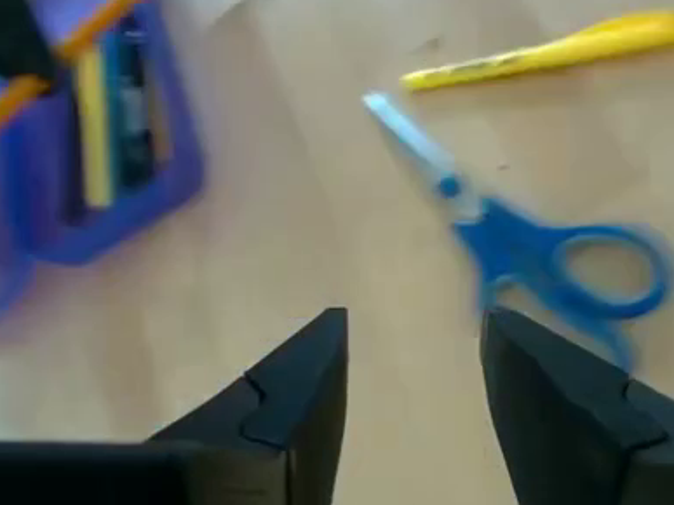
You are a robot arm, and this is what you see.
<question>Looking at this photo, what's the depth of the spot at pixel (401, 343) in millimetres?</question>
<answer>277mm</answer>
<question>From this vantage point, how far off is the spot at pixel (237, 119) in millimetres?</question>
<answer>359mm</answer>
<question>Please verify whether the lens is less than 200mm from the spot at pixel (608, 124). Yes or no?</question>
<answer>No</answer>
